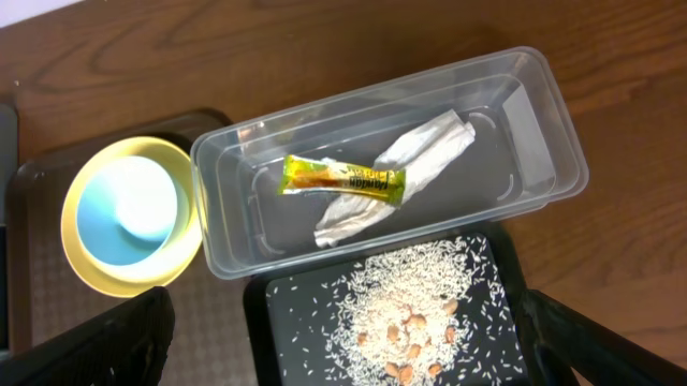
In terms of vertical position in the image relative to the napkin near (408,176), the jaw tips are further down.
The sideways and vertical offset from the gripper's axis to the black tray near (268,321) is 8 centimeters left and 21 centimeters down.
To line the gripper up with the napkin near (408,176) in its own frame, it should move 7 centimeters right and 6 centimeters down.
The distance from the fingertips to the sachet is 27 centimeters.
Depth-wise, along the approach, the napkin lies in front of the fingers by 26 centimeters.
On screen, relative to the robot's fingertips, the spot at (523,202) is higher.
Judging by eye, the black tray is 38 centimeters from the camera.
